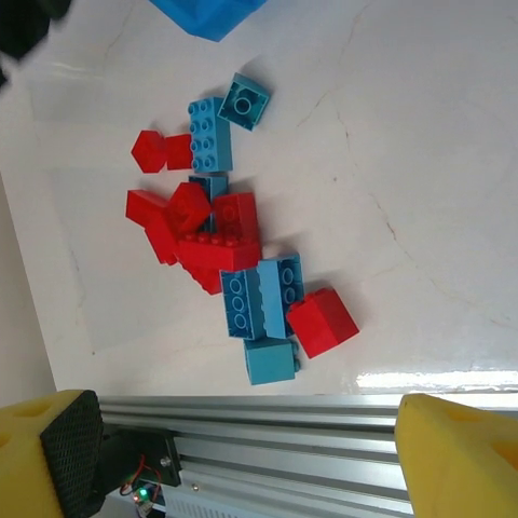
If you index the photo as a matrix with rows counted from the top, does the blue lego located at column 210, row 132 sit in an earlier row than the light blue brick located at column 270, row 356?
Yes.

In a Cartesian frame with y pointing up over the image, would subtracting the y of the light blue brick located at column 270, row 356 from the y of the blue lego located at column 210, row 132 give a positive or negative number?
Positive.

